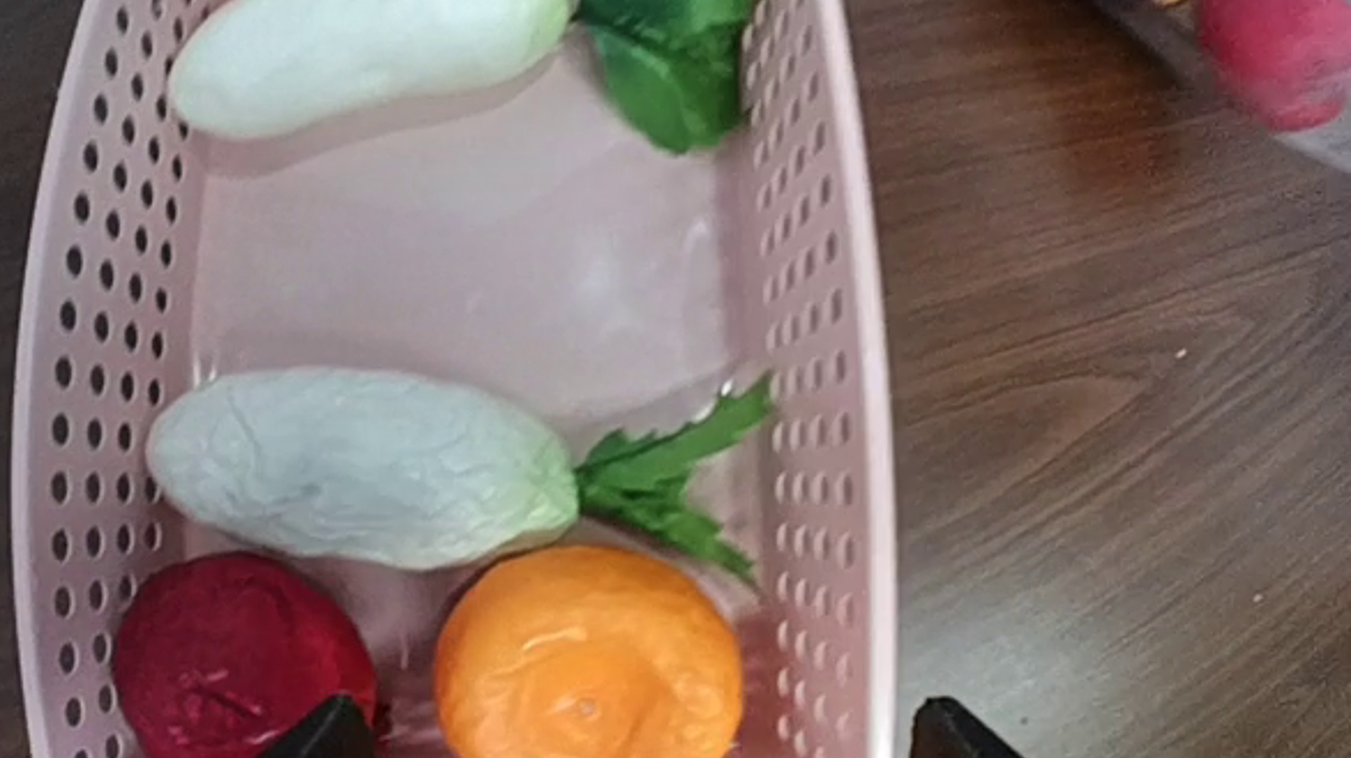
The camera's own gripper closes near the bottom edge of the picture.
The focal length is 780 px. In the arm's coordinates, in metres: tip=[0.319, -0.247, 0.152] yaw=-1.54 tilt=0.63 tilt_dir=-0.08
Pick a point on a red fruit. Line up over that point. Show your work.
Red fruit: pixel (231, 643)
Where the gripper would land: (611, 634)
Error right in the picture ~ -0.091 m
Error up in the picture ~ -0.006 m
Picture right, in the arm's axes = (cos(yaw), sin(yaw)) = (cos(-1.54), sin(-1.54)) = (0.031, -1.000)
Picture up, in the arm's axes = (-sin(yaw), cos(yaw)) = (1.000, 0.031)
Move = error right * picture right + error up * picture up = -0.091 * (0.031, -1.000) + (-0.006) * (1.000, 0.031) = (-0.009, 0.091) m
Goal = tip + move = (0.319, -0.247) + (-0.009, 0.091) = (0.310, -0.156) m
Length of the move = sqrt((-0.009)**2 + 0.091**2) = 0.091 m
Lined up before moving (within 0.02 m)? 0.091 >= 0.02, so no
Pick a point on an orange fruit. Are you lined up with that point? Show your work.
Orange fruit: pixel (584, 664)
Where the gripper would land: (611, 634)
Error right in the picture ~ -0.006 m
Error up in the picture ~ -0.008 m
Picture right, in the arm's axes = (cos(yaw), sin(yaw)) = (cos(-1.54), sin(-1.54)) = (0.031, -1.000)
Picture up, in the arm's axes = (-sin(yaw), cos(yaw)) = (1.000, 0.031)
Move = error right * picture right + error up * picture up = -0.006 * (0.031, -1.000) + (-0.008) * (1.000, 0.031) = (-0.008, 0.006) m
Goal = tip + move = (0.319, -0.247) + (-0.008, 0.006) = (0.311, -0.241) m
Length of the move = sqrt((-0.008)**2 + 0.006**2) = 0.010 m
Lined up (within 0.02 m)? 0.010 < 0.02, so yes
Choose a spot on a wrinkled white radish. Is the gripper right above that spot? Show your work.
Wrinkled white radish: pixel (446, 10)
Where the gripper would land: (611, 634)
Error right in the picture ~ -0.050 m
Error up in the picture ~ 0.170 m
Picture right, in the arm's axes = (cos(yaw), sin(yaw)) = (cos(-1.54), sin(-1.54)) = (0.031, -1.000)
Picture up, in the arm's axes = (-sin(yaw), cos(yaw)) = (1.000, 0.031)
Move = error right * picture right + error up * picture up = -0.050 * (0.031, -1.000) + 0.170 * (1.000, 0.031) = (0.168, 0.055) m
Goal = tip + move = (0.319, -0.247) + (0.168, 0.055) = (0.487, -0.192) m
Length of the move = sqrt(0.168**2 + 0.055**2) = 0.177 m
Lined up (within 0.02 m)? 0.177 >= 0.02, so no
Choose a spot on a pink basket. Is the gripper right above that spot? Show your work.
Pink basket: pixel (512, 249)
Where the gripper would land: (611, 634)
Error right in the picture ~ -0.030 m
Error up in the picture ~ 0.112 m
Picture right, in the arm's axes = (cos(yaw), sin(yaw)) = (cos(-1.54), sin(-1.54)) = (0.031, -1.000)
Picture up, in the arm's axes = (-sin(yaw), cos(yaw)) = (1.000, 0.031)
Move = error right * picture right + error up * picture up = -0.030 * (0.031, -1.000) + 0.112 * (1.000, 0.031) = (0.111, 0.033) m
Goal = tip + move = (0.319, -0.247) + (0.111, 0.033) = (0.430, -0.214) m
Length of the move = sqrt(0.111**2 + 0.033**2) = 0.116 m
Lined up (within 0.02 m)? 0.116 >= 0.02, so no
